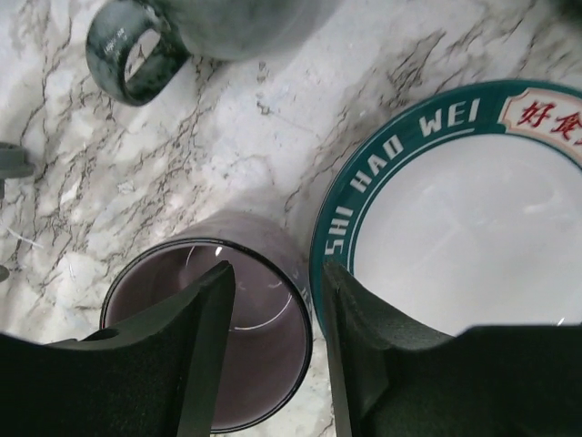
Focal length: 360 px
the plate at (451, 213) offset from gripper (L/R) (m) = right 0.10
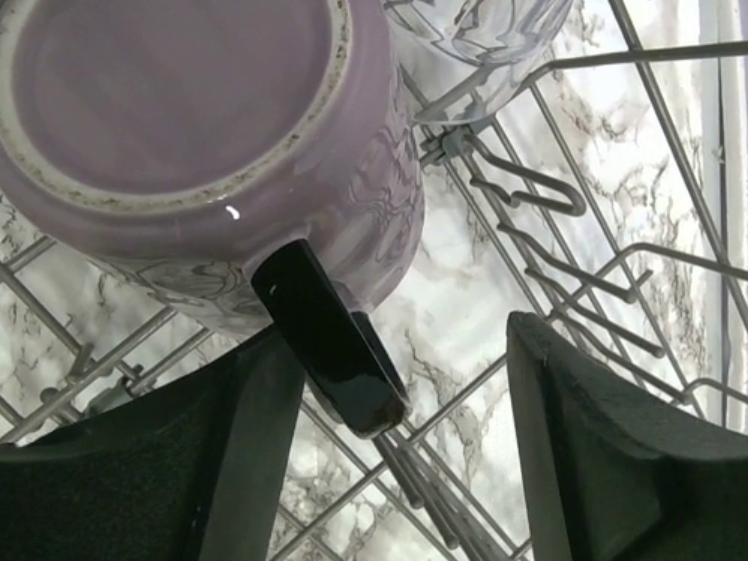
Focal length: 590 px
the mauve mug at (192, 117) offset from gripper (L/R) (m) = left 0.04
